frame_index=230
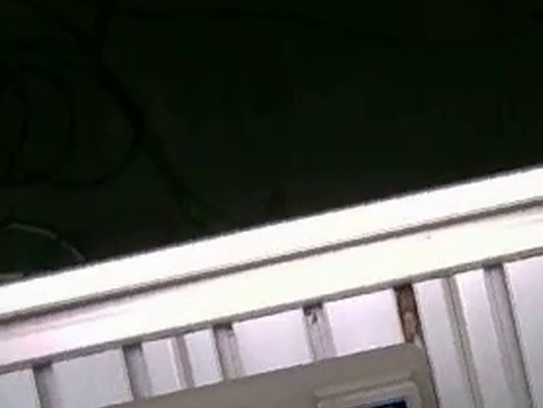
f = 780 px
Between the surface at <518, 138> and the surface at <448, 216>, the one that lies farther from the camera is the surface at <518, 138>.
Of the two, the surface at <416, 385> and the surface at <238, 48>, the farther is the surface at <238, 48>.
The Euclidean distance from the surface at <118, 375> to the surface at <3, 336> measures 5.3 cm.
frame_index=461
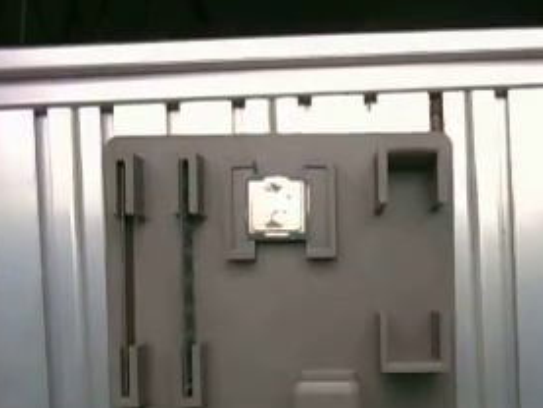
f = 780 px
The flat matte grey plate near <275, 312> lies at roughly 45.8 cm from the camera.
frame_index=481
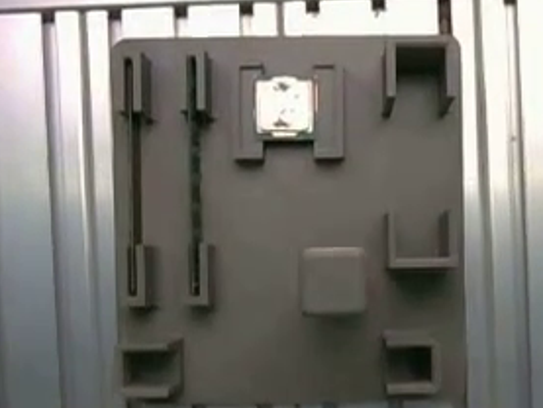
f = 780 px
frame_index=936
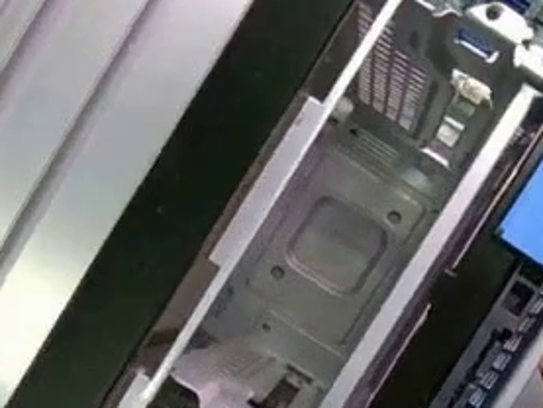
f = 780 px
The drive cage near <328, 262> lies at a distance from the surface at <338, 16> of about 17.8 cm.
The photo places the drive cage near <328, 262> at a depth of 34.6 cm.
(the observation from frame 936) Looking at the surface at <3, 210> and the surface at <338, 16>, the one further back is the surface at <3, 210>.
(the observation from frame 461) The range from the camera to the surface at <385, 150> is 43.0 cm.
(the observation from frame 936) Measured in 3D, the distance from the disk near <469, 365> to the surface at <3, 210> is 25.1 cm.
